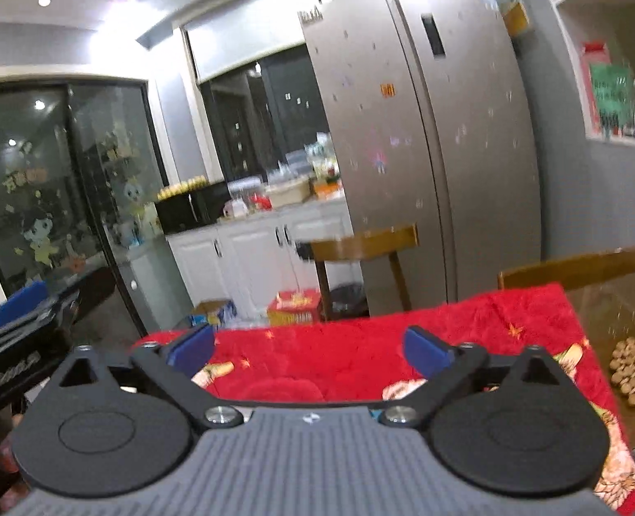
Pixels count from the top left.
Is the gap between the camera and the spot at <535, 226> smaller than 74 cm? No.
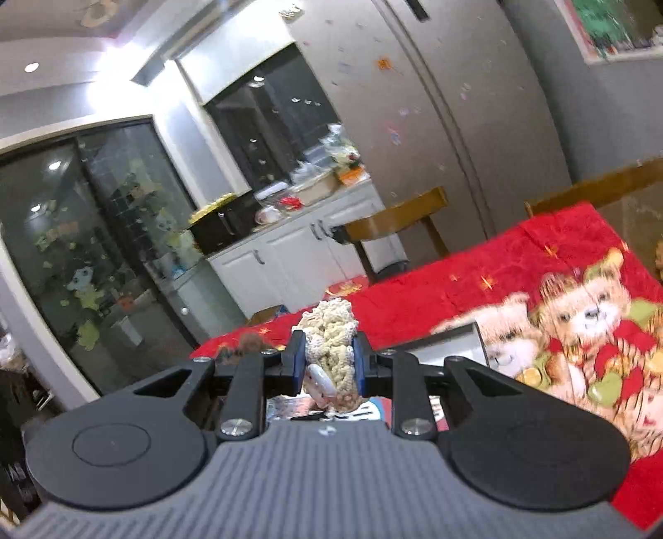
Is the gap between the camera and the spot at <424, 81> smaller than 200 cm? Yes.
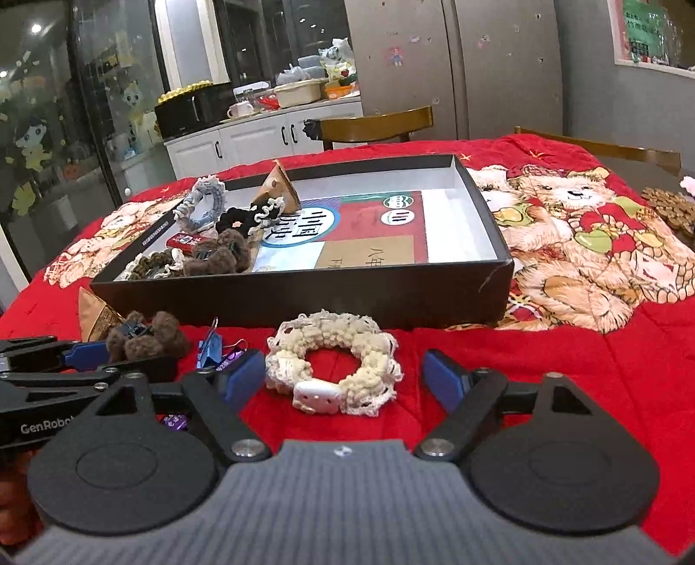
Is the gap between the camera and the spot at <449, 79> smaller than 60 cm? No.
